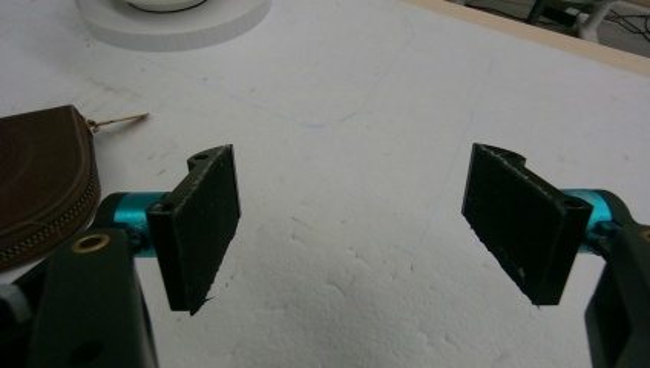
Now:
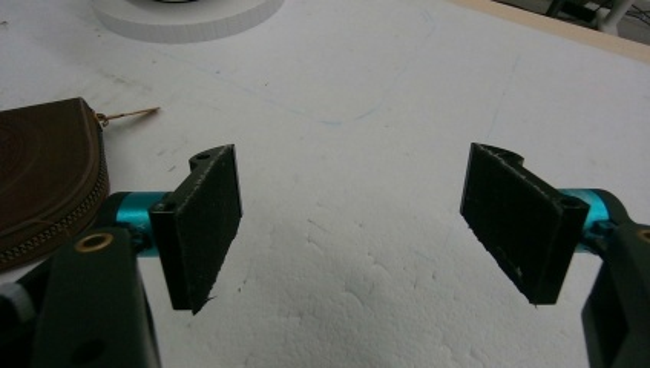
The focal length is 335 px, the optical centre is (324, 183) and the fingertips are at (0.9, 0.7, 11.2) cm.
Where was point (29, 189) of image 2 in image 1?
[22, 193]
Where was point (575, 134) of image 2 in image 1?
[547, 133]
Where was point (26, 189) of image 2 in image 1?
[20, 192]
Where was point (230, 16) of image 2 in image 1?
[217, 25]
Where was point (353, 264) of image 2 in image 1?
[335, 258]
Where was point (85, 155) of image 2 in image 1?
[76, 160]
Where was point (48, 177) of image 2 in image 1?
[41, 180]
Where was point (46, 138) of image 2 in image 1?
[38, 144]
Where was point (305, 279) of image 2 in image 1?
[290, 273]
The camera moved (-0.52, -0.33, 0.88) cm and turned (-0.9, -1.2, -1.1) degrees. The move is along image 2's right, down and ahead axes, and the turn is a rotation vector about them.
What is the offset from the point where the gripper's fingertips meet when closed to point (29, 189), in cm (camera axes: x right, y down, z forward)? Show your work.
Match in image 1: (22, 193)
Lens distortion: small
Without the rotation = (22, 193) rotated by (0.9, 1.2, 1.1) degrees = (34, 182)
Parallax in y = 182 - 189 = -7 px, too small to triangulate
Estimated depth ≈ 14.5 cm
Right of the camera ≈ -13.0 cm
Down from the camera ≈ 0.3 cm
From the fingertips = (right, down, depth) - fingertips = (-13.0, 0.3, 14.5) - (0.9, 0.7, 11.2) = (-13.9, -0.4, 3.3) cm
Between the fingers? no
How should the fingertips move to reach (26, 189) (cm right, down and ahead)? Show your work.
Match in image 1: (20, 192)
Lens distortion: small
Without the rotation = (20, 192) rotated by (0.9, 1.2, 1.1) degrees = (33, 181)
Parallax in y = 181 - 189 = -8 px, too small to triangulate
Estimated depth ≈ 14.4 cm
Right of the camera ≈ -13.0 cm
Down from the camera ≈ 0.3 cm
From the fingertips = (right, down, depth) - fingertips = (-13.0, 0.3, 14.4) - (0.9, 0.7, 11.2) = (-13.9, -0.4, 3.2) cm
Between the fingers? no
